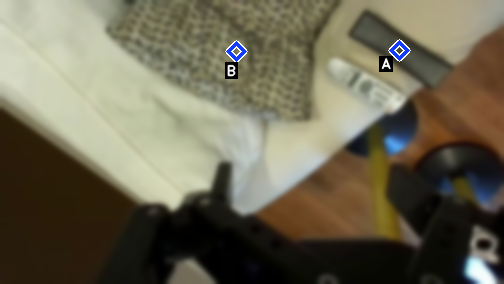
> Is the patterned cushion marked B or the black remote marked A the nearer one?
The black remote
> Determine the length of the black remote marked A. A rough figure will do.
Approx. 0.19 m
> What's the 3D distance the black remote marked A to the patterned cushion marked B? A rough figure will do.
Approx. 0.33 m
